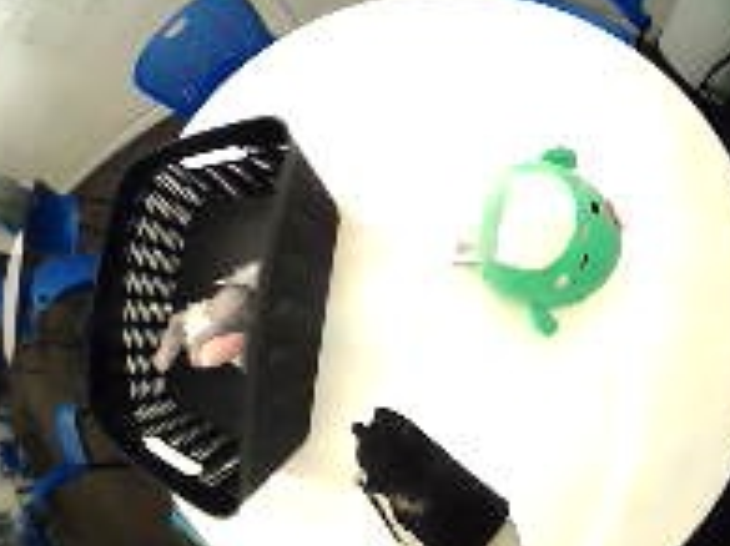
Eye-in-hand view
Distance between the surface at column 477, row 349 and the surface at column 522, row 289 please Answer: 8.5 cm
Depth comparison between the surface at column 477, row 349 and the surface at column 174, row 196: which is farther? Answer: the surface at column 174, row 196
Okay, the surface at column 350, row 87 versus the surface at column 241, row 110: which one's closer to the camera? Answer: the surface at column 350, row 87
